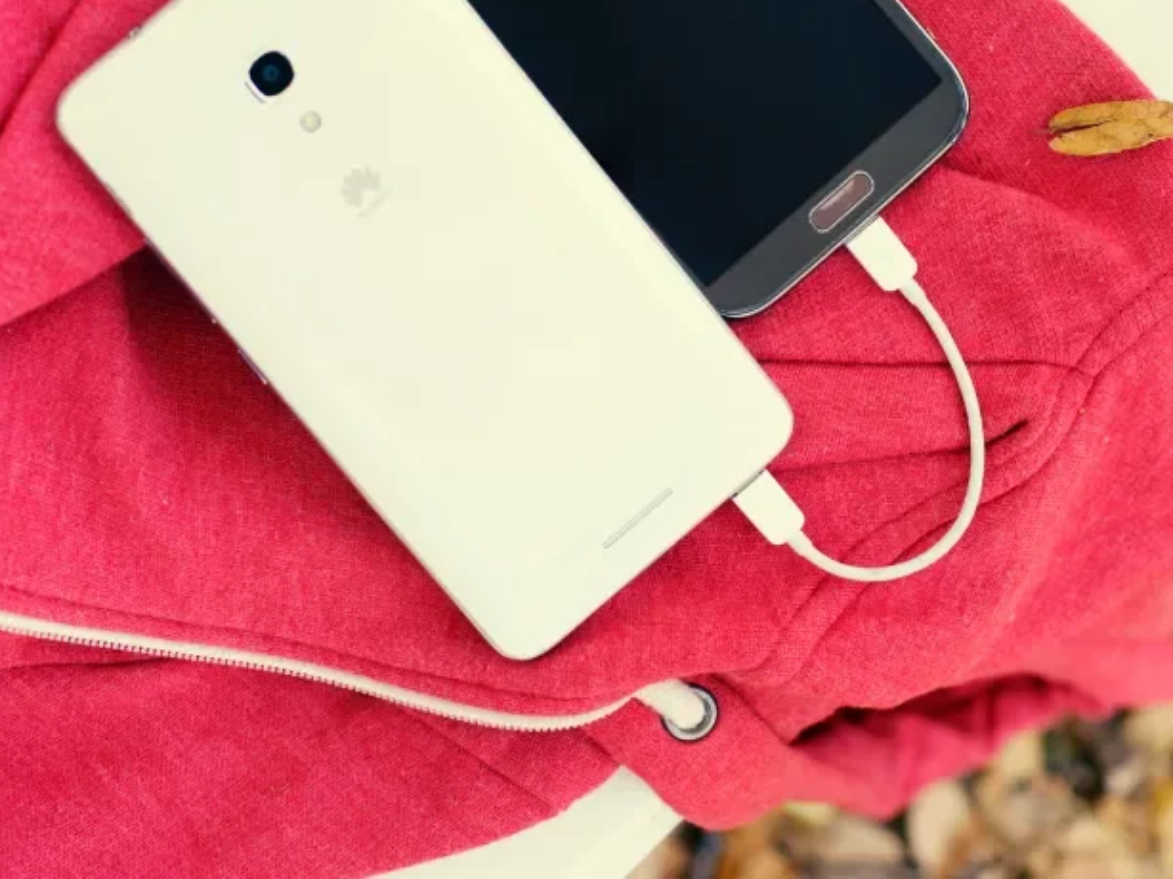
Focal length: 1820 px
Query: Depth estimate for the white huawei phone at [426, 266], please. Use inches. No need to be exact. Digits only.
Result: 15
